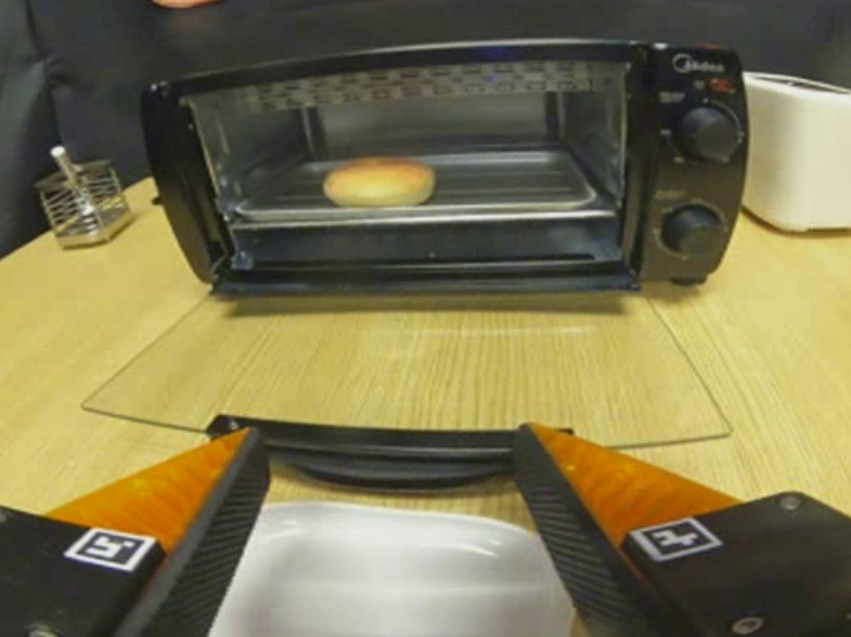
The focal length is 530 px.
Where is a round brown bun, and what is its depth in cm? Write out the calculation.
Position in the image: (377, 180)
Edge pixels: (324, 182), (435, 182)
Apparent span = 435 - 324 = 111 px
Actual span ≈ 8.2 cm
Depth = focal length × actual span / apparent span = 530 × 8.2 / 111 = 39.2 cm
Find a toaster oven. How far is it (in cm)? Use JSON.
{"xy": [555, 213], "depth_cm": 32.4}
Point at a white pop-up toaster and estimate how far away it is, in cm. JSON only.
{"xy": [819, 124], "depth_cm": 34.3}
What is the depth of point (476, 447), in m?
0.188
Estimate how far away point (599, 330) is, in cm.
31.4
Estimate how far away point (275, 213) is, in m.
0.376
